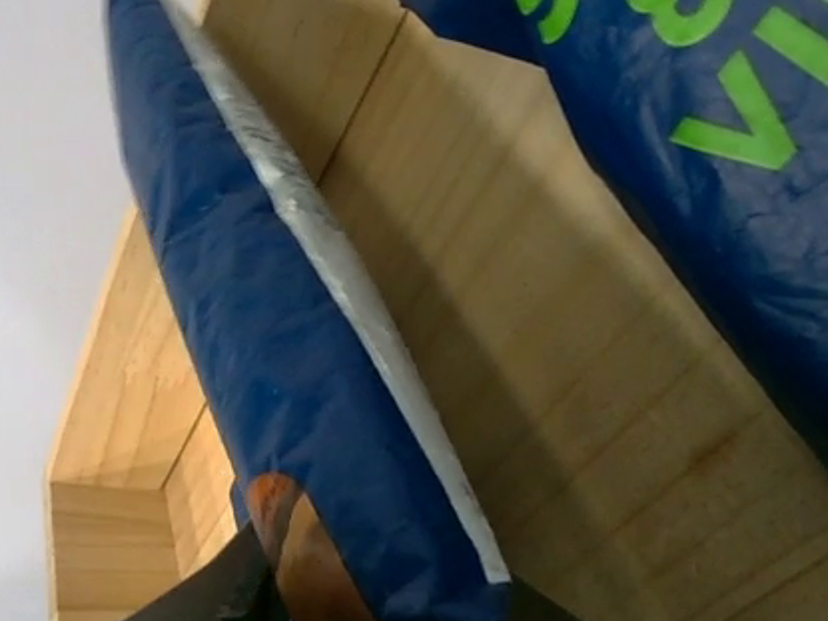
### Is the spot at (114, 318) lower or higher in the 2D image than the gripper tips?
Higher

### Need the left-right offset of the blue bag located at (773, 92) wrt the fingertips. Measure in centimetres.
Right 4.9 centimetres

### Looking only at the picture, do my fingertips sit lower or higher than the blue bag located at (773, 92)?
Lower

